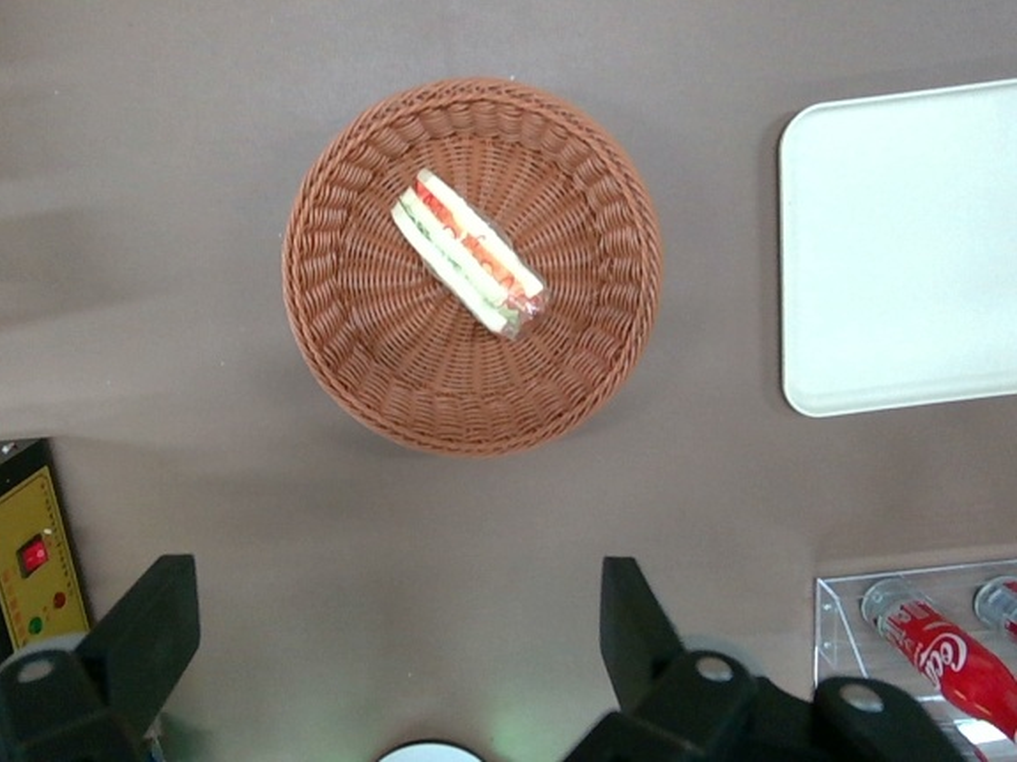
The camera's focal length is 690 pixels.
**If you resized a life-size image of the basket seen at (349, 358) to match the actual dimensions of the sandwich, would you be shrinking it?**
yes

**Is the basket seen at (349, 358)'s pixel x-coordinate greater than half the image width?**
no

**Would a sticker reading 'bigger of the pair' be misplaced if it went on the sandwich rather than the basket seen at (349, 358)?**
yes

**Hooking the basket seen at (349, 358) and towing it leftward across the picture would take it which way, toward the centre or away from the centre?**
away from the centre

